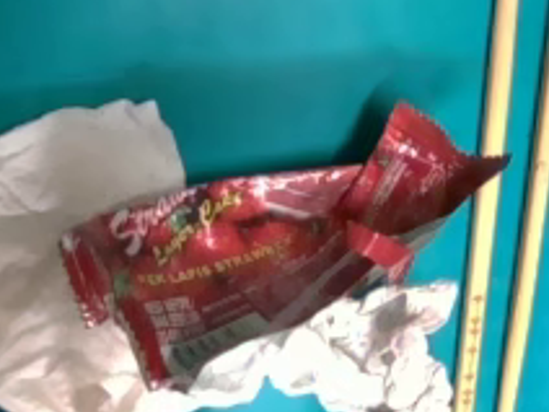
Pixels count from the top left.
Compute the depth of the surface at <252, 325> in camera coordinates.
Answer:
About 0.242 meters
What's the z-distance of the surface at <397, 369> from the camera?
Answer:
About 0.274 meters
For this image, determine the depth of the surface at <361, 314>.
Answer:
About 0.291 meters
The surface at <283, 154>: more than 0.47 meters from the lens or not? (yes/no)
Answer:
No
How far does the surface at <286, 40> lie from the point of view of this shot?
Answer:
About 0.274 meters
